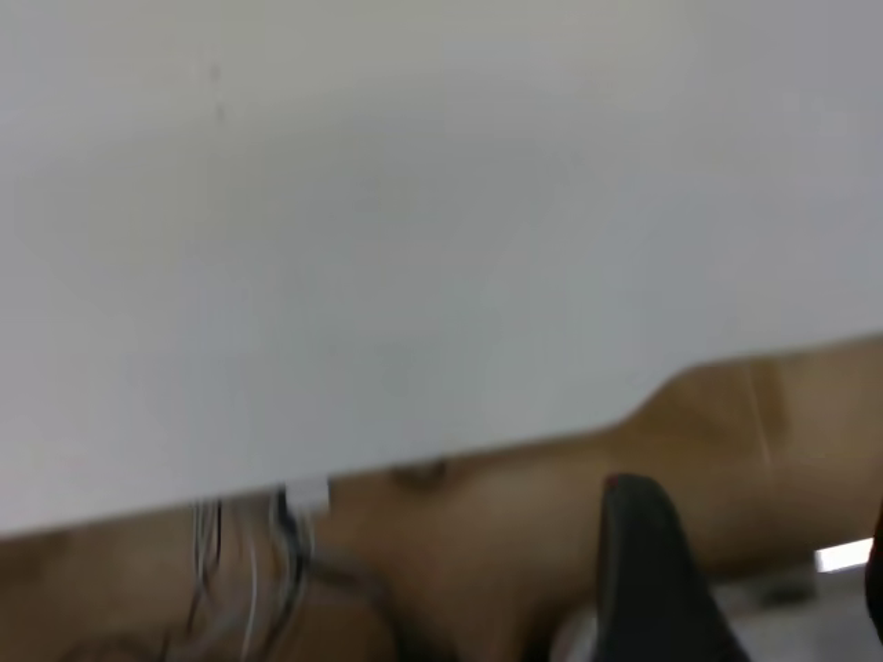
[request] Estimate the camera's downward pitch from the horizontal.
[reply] roughly 80 deg
